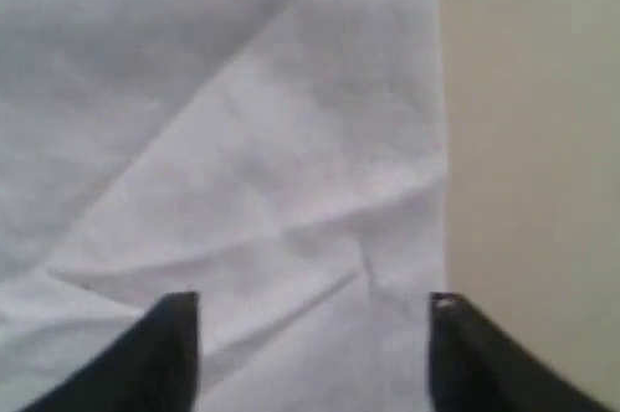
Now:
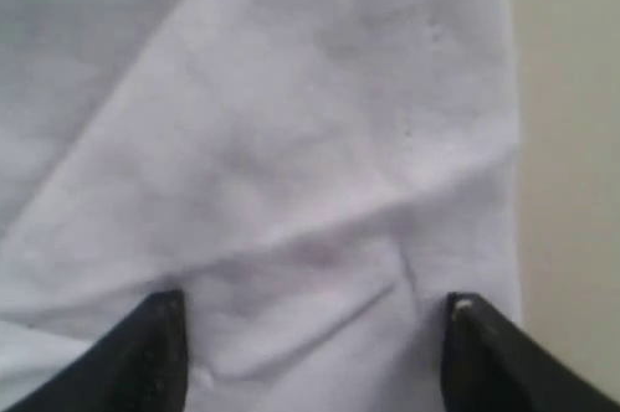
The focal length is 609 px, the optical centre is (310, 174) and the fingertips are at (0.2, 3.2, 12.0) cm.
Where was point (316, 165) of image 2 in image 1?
[307, 181]
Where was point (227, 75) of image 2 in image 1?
[249, 113]
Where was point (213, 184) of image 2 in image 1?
[234, 190]
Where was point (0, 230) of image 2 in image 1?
[74, 213]
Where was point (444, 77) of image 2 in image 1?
[397, 126]
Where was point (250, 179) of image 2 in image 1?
[260, 188]
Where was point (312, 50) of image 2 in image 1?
[310, 102]
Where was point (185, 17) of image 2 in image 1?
[229, 75]
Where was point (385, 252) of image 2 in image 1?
[351, 248]
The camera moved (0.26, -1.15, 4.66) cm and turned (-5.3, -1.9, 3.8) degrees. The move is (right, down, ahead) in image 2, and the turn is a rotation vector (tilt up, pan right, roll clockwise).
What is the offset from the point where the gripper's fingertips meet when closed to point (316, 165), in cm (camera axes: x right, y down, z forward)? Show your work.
Same point in image 1: (307, 181)
Lens distortion: small
Without the rotation = (307, 181) rotated by (5.3, 1.9, -3.8) degrees = (326, 124)
Shift in y = 124 - 165 = -41 px
Pixels from centre = 124 - 174 = -50 px
Depth = (focal length · move down - pixels from centre · move ahead) / shift = (609 · (-1.15) - (-50) · 4.66) / (-41) = (-700.35 - (-233)) / (-41) = -467.35 / (-41) = 11.4 cm
Right of the camera = (x - centre x) · depth / focal length = (316 - 310) · 11.4 / 609 = 0.1 cm
Down from the camera = (y - centre y) · depth / focal length = (165 - 174) · 11.4 / 609 = -0.2 cm
From the fingertips = (right, down, depth) - fingertips = (0.1, -0.2, 11.4) - (0.2, 3.2, 12.0) = (-0.1, -3.4, -0.6) cm
Between the fingers? no
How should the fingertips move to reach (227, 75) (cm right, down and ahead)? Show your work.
Same point in image 1: (249, 113)
Lens distortion: small
Without the rotation = (249, 113) rotated by (5.3, 1.9, -3.8) degrees = (263, 59)
Shift in x = 263 - 227 = 36 px
Pixels from centre = 263 - 310 = -47 px
Depth = (focal length · move right - pixels from centre · move ahead) / shift = (609 · 0.26 - (-47) · 4.66) / 36 = (158.34 - (-219.02)) / 36 = 377.36 / 36 = 10.5 cm
Right of the camera = (x - centre x) · depth / focal length = (227 - 310) · 10.5 / 609 = -1.4 cm
Down from the camera = (y - centre y) · depth / focal length = (75 - 174) · 10.5 / 609 = -1.7 cm
From the fingertips = (right, down, depth) - fingertips = (-1.4, -1.7, 10.5) - (0.2, 3.2, 12.0) = (-1.6, -4.9, -1.5) cm
Between the fingers? no
